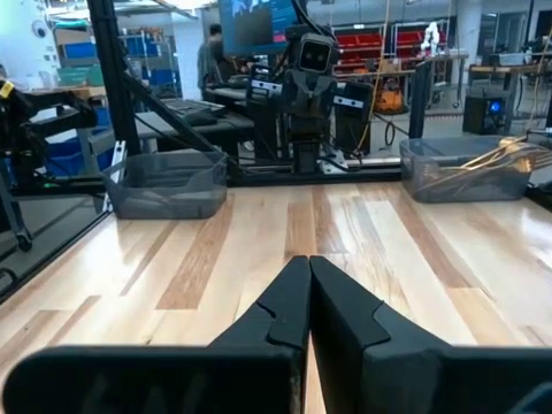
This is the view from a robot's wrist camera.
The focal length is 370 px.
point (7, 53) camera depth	352.3 centimetres
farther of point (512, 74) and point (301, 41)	Point (512, 74)
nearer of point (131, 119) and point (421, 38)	Point (131, 119)
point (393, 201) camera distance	64.7 centimetres
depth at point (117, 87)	70.7 centimetres
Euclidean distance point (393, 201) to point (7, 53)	424.0 centimetres
